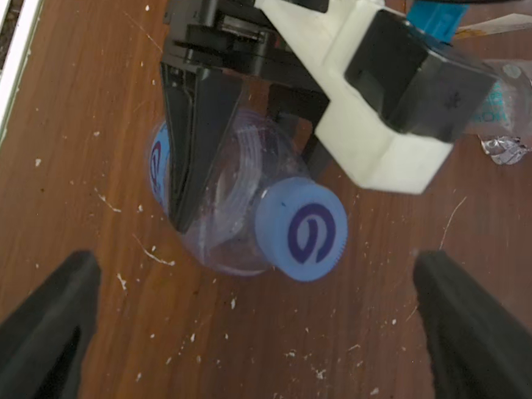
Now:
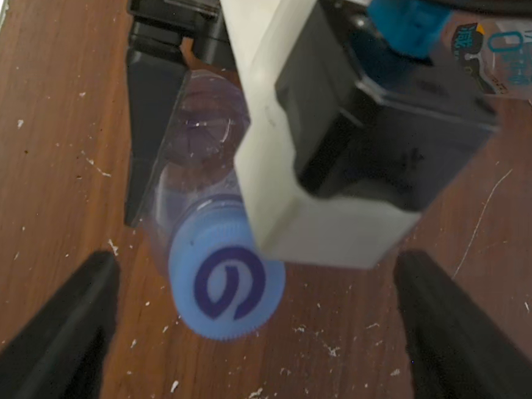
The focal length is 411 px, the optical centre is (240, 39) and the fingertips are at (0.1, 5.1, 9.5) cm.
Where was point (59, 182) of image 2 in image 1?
[72, 219]
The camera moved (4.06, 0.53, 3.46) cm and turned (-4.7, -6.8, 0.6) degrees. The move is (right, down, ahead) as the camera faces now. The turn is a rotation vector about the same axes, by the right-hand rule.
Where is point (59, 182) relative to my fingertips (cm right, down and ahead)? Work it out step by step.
Match in image 1: (72, 219)
Lens distortion: small
With the camera's turn undone = (72, 219) rotated by (4.7, 6.8, -0.6) degrees = (132, 175)
Shift in x = 132 - 59 = 73 px
Pixels from centre = 132 - 240 = -108 px
Depth = (focal length * move right - pixels from centre * move ahead) / shift = (411 * 4.06 - (-108) * 3.46) / 73 = (1668.66 - (-373.68)) / 73 = 2042.34 / 73 = 28.0 cm
Right of the camera: about -12.4 cm
Down from the camera: about 9.1 cm
From the fingertips = (right, down, depth) - fingertips = (-12.4, 9.1, 28.0) - (0.1, 5.1, 9.5) = (-12.5, 4.0, 18.5) cm
Between the fingers? no
